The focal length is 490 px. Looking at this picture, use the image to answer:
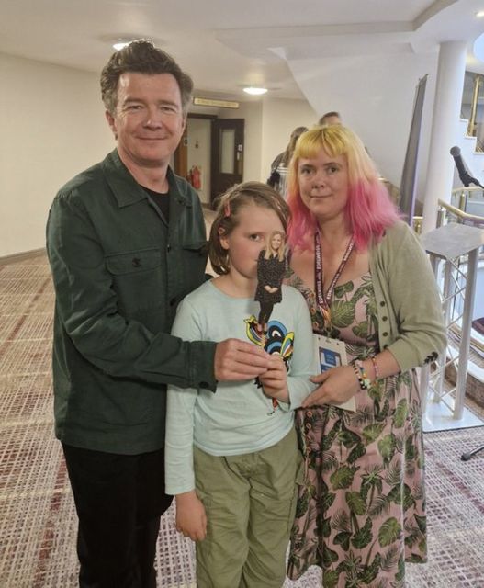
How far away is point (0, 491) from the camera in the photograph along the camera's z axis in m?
2.15

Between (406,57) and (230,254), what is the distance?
5.47m

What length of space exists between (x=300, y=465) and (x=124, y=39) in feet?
16.5

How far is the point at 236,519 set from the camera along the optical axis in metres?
1.12

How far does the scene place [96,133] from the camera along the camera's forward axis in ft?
24.4

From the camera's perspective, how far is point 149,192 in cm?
109

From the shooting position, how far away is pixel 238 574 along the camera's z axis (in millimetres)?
1154

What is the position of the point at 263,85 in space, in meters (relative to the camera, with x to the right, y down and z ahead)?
(0.35, -3.46, 8.09)

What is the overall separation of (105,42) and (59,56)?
1.16 m

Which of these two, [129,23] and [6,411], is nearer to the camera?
[6,411]

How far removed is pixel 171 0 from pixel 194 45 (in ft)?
5.24

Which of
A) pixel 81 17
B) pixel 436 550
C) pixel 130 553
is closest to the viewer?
pixel 130 553

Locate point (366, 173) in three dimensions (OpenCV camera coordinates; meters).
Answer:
(0.31, -0.30, 1.20)

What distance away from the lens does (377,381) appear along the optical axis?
1228 millimetres

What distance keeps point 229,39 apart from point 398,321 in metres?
4.36

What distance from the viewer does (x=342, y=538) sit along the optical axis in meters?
1.30

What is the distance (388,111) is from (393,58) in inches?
34.8

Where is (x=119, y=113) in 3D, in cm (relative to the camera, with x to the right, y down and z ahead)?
(-26, -38, 102)

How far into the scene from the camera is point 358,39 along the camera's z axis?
4.64 m

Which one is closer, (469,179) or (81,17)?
(469,179)

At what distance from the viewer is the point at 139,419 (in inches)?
43.1

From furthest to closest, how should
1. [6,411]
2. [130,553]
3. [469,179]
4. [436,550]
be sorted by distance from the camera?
[469,179] > [6,411] > [436,550] > [130,553]
